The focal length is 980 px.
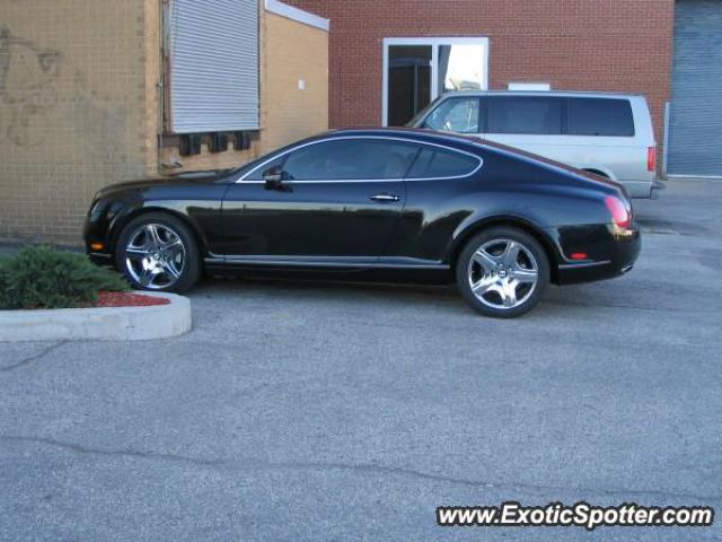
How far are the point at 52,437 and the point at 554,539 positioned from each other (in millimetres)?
2769

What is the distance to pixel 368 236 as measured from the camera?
842 centimetres

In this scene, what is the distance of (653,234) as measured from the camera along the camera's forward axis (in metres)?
14.5

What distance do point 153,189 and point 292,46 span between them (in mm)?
10036

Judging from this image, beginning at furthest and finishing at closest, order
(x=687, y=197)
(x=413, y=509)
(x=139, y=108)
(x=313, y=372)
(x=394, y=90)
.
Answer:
1. (x=394, y=90)
2. (x=687, y=197)
3. (x=139, y=108)
4. (x=313, y=372)
5. (x=413, y=509)

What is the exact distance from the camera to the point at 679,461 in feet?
16.8

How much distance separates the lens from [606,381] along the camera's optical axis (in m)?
6.52

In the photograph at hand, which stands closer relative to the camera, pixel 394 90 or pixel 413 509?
pixel 413 509

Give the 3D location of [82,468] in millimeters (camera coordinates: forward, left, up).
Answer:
(4941, 1401, -992)

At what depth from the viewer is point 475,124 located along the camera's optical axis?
14.9m

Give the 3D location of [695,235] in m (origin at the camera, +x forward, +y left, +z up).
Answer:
(14.54, -4.96, 0.53)

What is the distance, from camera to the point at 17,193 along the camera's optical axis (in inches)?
470

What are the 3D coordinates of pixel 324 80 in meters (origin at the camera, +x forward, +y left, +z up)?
(20.84, 0.78, 4.04)

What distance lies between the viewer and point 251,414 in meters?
5.74

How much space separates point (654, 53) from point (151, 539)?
849 inches

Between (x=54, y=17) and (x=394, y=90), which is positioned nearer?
(x=54, y=17)

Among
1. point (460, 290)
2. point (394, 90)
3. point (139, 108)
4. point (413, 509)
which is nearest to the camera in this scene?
point (413, 509)

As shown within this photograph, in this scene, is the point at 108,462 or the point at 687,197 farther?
the point at 687,197

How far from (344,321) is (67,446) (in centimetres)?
325

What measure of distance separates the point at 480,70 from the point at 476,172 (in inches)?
639

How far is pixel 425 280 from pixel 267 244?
4.68ft

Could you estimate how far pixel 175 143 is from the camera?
40.9 feet

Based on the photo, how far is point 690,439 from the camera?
5.44 m
